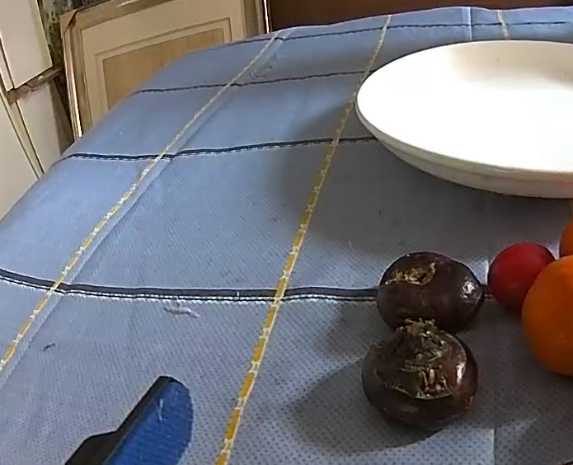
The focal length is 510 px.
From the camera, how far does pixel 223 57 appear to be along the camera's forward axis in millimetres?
661

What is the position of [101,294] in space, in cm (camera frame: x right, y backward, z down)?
(-11.2, -28.9, 3.6)

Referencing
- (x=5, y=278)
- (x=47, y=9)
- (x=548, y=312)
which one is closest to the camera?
(x=548, y=312)

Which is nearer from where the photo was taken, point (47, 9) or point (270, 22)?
point (270, 22)

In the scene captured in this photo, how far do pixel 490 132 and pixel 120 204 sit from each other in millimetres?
277

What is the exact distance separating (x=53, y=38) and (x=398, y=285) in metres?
1.534

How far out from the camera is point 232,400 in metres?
0.206

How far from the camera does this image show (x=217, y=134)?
443 mm

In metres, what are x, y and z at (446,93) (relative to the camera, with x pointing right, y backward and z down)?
(0.127, -0.389, -0.115)

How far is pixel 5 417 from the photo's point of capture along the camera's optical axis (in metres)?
0.223

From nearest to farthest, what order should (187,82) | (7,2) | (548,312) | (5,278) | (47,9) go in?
1. (548,312)
2. (5,278)
3. (187,82)
4. (7,2)
5. (47,9)

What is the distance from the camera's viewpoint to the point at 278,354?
22.2 cm

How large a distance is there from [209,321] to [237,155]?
18.1 centimetres

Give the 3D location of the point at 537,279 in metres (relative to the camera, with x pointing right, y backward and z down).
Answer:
(0.093, -0.171, 0.018)

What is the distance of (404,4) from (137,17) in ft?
2.365

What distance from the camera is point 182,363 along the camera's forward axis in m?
0.232

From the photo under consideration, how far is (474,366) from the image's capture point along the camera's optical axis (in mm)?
173

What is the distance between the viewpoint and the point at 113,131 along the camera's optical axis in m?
0.509

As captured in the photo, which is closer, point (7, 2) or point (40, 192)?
point (40, 192)

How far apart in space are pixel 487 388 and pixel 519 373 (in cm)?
1.5

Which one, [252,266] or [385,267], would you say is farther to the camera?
[252,266]

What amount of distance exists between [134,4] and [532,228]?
1335mm

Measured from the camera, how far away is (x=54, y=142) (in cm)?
145.1
